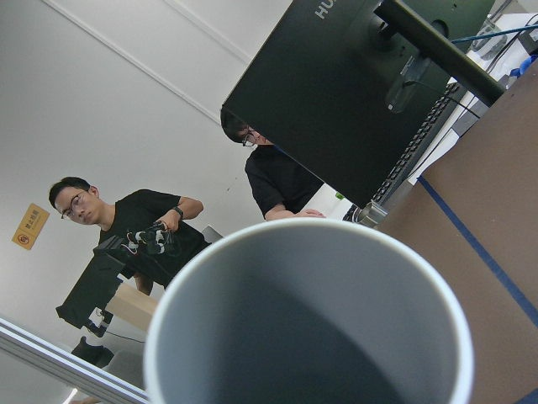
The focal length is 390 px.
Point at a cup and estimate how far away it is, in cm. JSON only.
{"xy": [296, 310], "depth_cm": 15.1}
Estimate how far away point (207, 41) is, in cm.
239.1
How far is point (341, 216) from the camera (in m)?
1.106
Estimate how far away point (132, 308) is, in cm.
156.3
